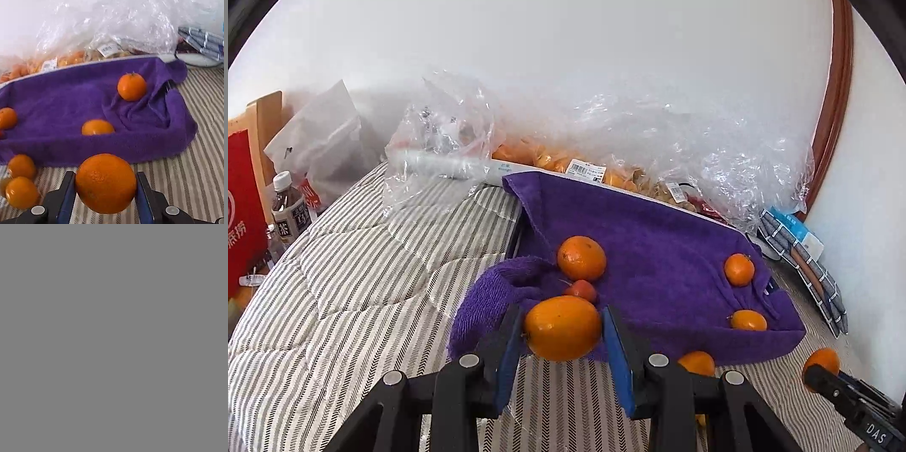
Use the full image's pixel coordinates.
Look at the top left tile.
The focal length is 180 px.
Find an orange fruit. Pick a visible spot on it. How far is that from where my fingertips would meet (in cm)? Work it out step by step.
Where the fingertips would meet: pixel (106, 179), depth ≈ 12.9 cm
Orange fruit: pixel (106, 183), depth ≈ 10.0 cm
Forward = object depth − fingertip depth = 10.0 − 12.9 = -2.9 cm
Right of the fingertips ≈ -0.1 cm
Down from the fingertips ≈ -0.6 cm
Total distance = √(forward² + right² + down²) = √((-2.9)² + (-0.1)² + (-0.6)²) = 3.0 cm
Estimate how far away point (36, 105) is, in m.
0.32
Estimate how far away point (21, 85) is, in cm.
36.2
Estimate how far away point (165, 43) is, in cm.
30.1
